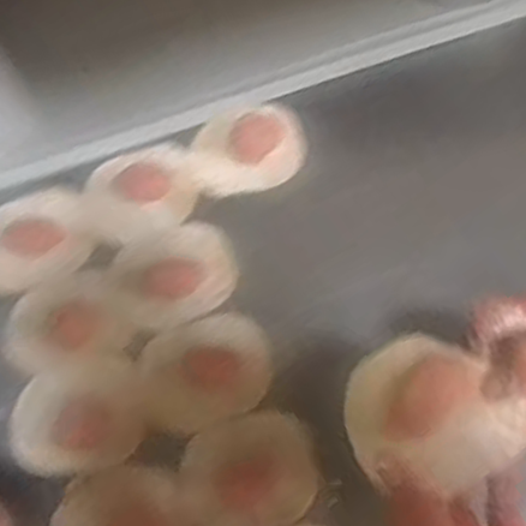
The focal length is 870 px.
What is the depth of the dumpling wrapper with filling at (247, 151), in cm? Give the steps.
Edges: (189, 150), (307, 150)
True size: about 8.8 cm
Apparent size = 307 - 189 = 118 px
Depth = focal length * true size / apparent size = 870 * 8.8 / 118 = 64.9 cm
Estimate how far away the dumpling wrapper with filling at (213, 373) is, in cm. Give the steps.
Edges: (142, 398), (270, 349)
True size: about 9.2 cm
Apparent size = sqrt((270 - 142)^2 + (398 - 349)^2) = 137 px
Depth = focal length * true size / apparent size = 870 * 9.2 / 137 = 58.4 cm
